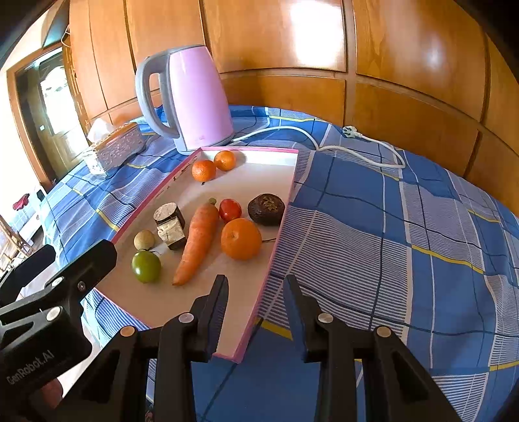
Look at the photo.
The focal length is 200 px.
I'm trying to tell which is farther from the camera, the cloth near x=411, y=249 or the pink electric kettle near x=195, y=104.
The pink electric kettle
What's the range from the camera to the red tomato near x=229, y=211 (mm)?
226mm
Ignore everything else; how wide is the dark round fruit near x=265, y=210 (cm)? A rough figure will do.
4cm
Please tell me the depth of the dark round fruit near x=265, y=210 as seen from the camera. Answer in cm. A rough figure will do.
22cm
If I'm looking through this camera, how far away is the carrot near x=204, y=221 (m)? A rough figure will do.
0.21m
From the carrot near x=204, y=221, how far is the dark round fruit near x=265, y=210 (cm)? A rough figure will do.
7cm
